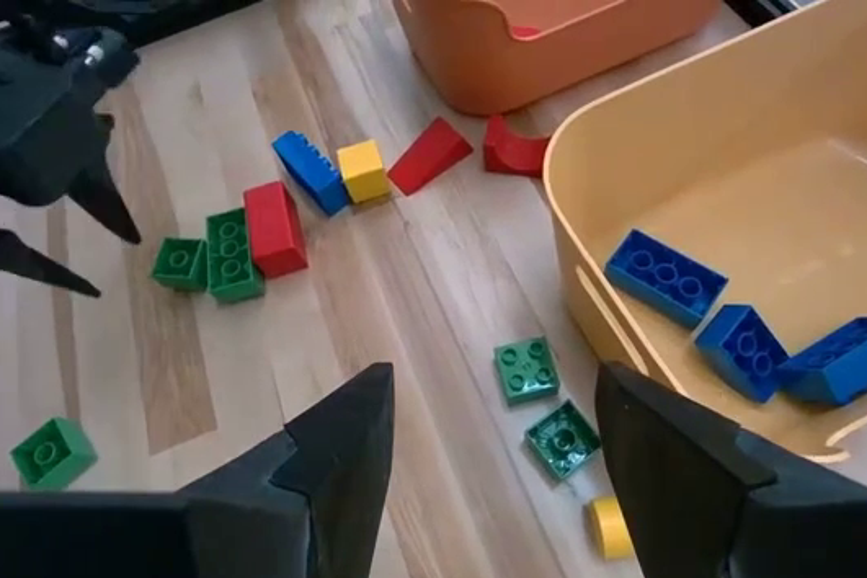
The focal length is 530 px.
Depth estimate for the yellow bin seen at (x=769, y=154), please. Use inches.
14.3
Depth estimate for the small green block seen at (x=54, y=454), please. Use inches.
12.7
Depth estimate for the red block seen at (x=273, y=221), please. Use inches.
14.5
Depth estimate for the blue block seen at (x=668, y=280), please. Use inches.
12.9
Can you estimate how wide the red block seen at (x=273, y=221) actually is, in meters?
0.035
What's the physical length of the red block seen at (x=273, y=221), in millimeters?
66
